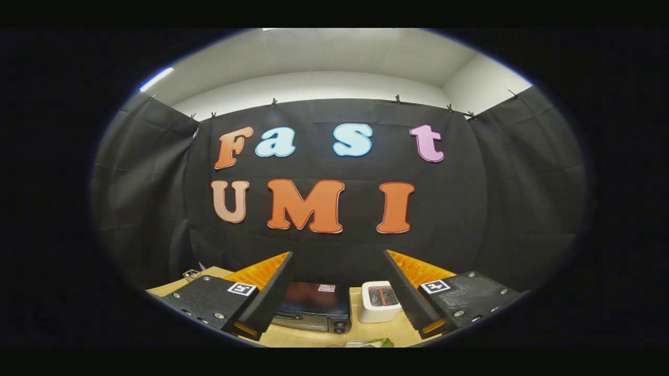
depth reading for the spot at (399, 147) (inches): 32.4
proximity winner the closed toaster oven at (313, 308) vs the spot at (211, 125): closed toaster oven at (313, 308)
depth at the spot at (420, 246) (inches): 30.6
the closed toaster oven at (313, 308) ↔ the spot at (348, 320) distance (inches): 4.6
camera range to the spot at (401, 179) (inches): 31.9
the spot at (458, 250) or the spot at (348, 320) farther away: spot at (458, 250)
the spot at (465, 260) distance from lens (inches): 29.6
